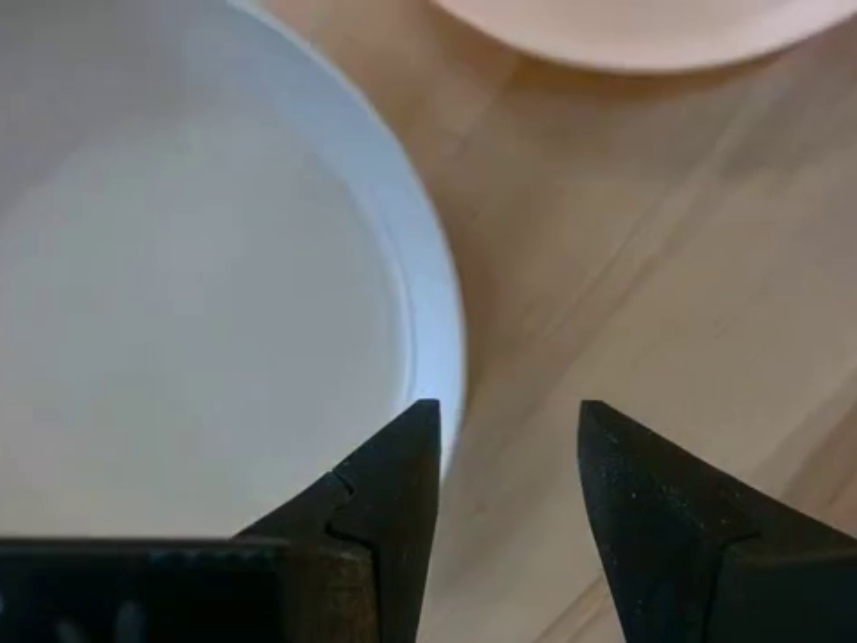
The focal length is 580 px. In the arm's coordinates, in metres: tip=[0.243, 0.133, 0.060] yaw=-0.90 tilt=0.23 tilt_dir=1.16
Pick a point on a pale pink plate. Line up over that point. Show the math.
Pale pink plate: pixel (636, 36)
Spot straight below the gripper: (524, 354)
Gap right in the image ≈ 0.032 m
Gap up in the image ≈ 0.091 m
Image right, in the arm's axes = (cos(yaw), sin(yaw)) = (cos(-0.90), sin(-0.90)) = (0.622, -0.783)
Image up, in the arm's axes = (-sin(yaw), cos(yaw)) = (0.783, 0.622)
Move = gap right * image right + gap up * image up = 0.032 * (0.622, -0.783) + 0.091 * (0.783, 0.622) = (0.091, 0.032) m
New position = tip + move = (0.243, 0.133) + (0.091, 0.032) = (0.334, 0.165) m
Distance to move = sqrt(0.091^2 + 0.032^2) = 0.096 m
Already lined up (within 0.02 m)? 0.096 >= 0.02, so no
